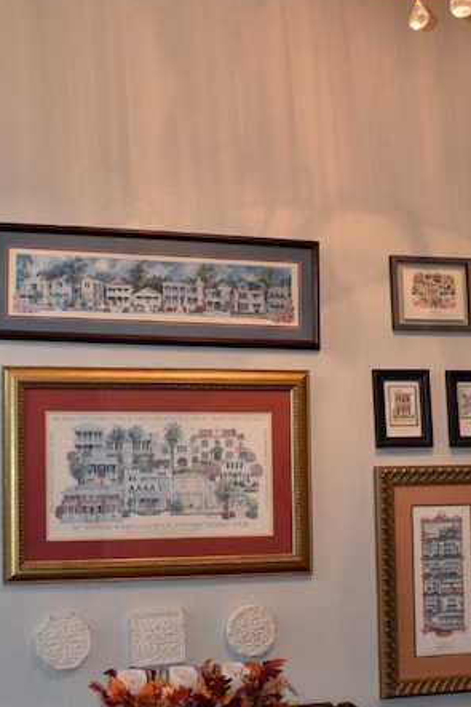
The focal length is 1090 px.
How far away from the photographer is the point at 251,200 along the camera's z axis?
312 cm

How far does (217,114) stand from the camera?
3.12 meters

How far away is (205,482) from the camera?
9.72 ft

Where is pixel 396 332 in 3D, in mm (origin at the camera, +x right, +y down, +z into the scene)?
(468, -58, 3230)

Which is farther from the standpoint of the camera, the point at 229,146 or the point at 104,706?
the point at 229,146

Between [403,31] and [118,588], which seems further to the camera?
[403,31]

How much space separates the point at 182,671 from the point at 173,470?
1.81 feet

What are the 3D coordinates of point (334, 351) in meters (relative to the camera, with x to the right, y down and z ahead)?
(0.28, 0.00, 3.15)

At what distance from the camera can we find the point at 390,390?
10.4ft

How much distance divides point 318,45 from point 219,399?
1.09m

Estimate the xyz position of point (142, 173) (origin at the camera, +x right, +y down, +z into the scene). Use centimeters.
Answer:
(-26, -49, 302)

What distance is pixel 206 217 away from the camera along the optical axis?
10.1 feet

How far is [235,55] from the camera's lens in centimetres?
317

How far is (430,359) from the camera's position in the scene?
3.26 meters

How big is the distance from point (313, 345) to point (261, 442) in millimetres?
321

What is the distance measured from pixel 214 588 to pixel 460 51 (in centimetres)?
179

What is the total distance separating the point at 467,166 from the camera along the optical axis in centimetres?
338

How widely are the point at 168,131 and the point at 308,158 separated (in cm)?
42

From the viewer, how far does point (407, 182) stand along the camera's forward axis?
10.8ft

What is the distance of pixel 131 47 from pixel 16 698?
70.3 inches

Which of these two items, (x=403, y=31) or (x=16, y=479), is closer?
(x=16, y=479)
